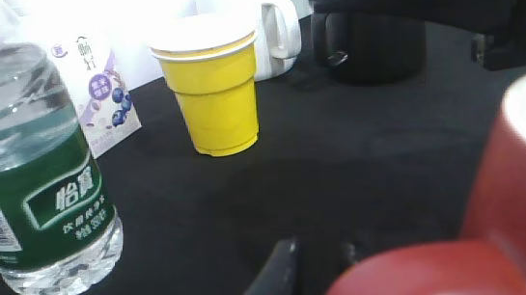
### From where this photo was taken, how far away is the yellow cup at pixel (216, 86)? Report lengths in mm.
Roughly 303 mm.

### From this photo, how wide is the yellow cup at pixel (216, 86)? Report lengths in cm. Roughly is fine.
Just about 6 cm.

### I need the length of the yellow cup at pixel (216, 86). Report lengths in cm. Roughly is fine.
I'd guess 10 cm.

